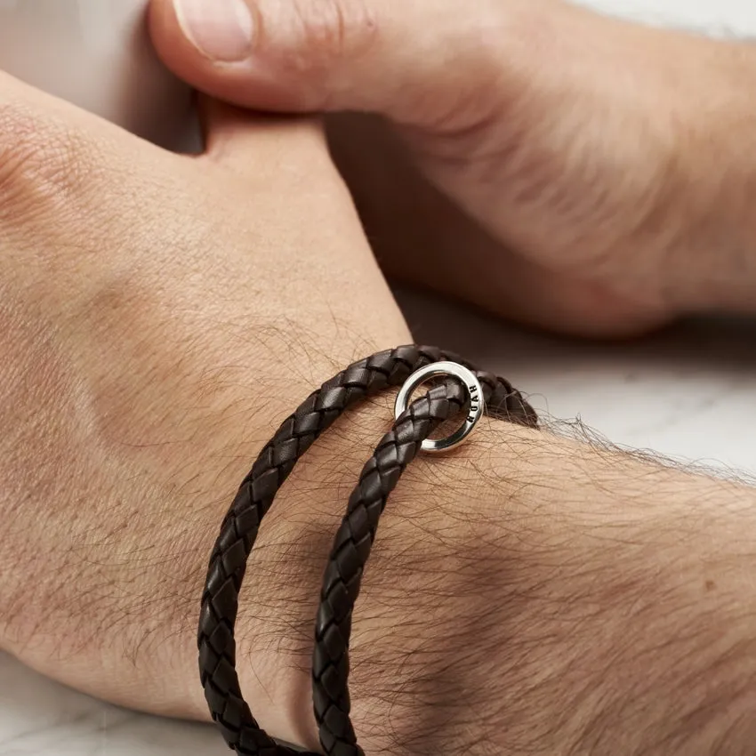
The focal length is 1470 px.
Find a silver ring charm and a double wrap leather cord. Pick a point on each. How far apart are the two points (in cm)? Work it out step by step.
Silver ring charm: pixel (470, 394), depth ≈ 23.1 cm
Double wrap leather cord: pixel (343, 544), depth ≈ 21.3 cm
Difference in the image plane ≈ 2.9 cm
Depth difference = 23.1 - 21.3 = 1.8 cm
Distance = √(difference in the image plane² + depth difference²) = √(2.9² + 1.8²) = 3.4 cm
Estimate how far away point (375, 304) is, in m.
0.27
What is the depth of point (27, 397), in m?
0.24
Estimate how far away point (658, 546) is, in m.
0.22
